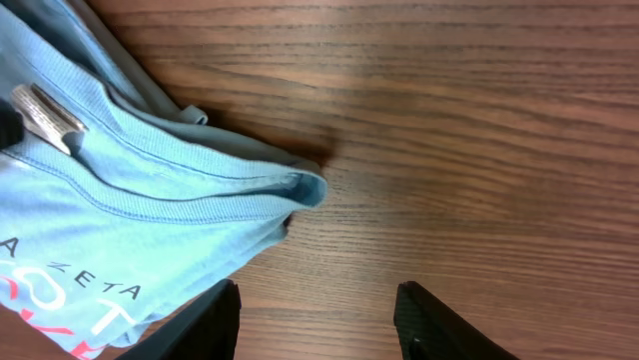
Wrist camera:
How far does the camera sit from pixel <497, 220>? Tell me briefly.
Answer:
It's 0.184 meters away.
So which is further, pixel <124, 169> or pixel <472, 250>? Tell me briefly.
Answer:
Pixel <472, 250> is the more distant one.
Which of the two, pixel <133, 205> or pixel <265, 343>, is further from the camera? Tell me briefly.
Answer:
Pixel <265, 343> is deeper.
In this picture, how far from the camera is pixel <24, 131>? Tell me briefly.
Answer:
It's roughly 0.161 meters from the lens.
